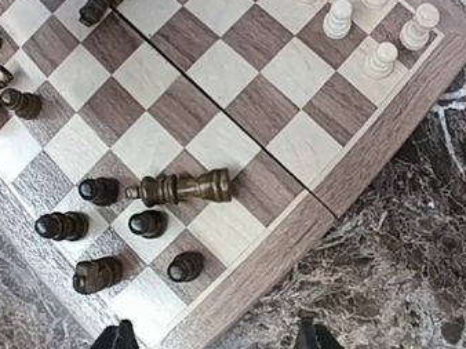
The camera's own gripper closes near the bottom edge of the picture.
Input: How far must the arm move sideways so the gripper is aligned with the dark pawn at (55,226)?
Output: 0.08m left.
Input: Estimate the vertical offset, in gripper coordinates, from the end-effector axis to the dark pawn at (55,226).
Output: 0.06m down.
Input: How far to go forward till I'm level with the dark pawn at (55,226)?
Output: Roughly 0.11m.
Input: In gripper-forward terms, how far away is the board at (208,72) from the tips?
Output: Roughly 0.18m.
